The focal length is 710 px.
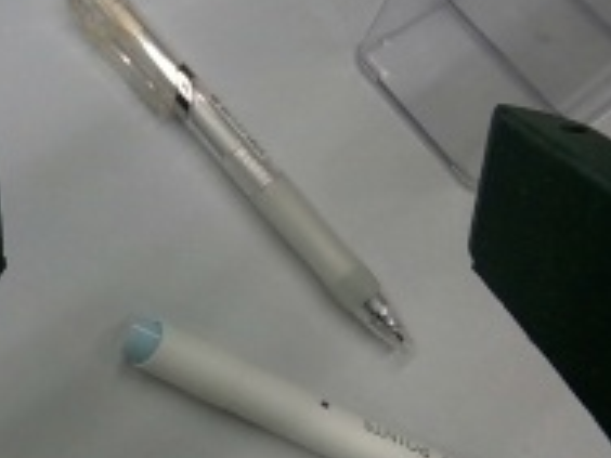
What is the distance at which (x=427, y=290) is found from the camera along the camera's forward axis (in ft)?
0.663

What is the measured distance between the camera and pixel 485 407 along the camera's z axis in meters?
0.194

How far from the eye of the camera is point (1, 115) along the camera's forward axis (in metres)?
0.188

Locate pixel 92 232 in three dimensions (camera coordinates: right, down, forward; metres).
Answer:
(-0.057, 0.001, 0.183)

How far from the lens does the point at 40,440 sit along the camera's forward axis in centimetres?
16.2

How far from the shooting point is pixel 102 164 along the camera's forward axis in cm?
19.1

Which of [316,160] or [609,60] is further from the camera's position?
[316,160]

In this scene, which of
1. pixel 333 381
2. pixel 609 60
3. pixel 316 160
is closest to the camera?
pixel 609 60

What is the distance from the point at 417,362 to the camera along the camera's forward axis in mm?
194

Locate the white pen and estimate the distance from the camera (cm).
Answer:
[378, 443], 17.5 cm

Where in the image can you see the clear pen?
(232, 147)

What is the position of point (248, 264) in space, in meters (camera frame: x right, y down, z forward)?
(-0.016, 0.009, 0.191)

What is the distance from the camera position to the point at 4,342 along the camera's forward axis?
16.8 cm

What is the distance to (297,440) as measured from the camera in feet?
0.574

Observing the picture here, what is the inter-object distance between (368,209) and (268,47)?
60 millimetres

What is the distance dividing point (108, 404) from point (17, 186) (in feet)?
0.207

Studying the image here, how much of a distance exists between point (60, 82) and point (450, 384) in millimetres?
136

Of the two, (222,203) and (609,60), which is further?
(222,203)
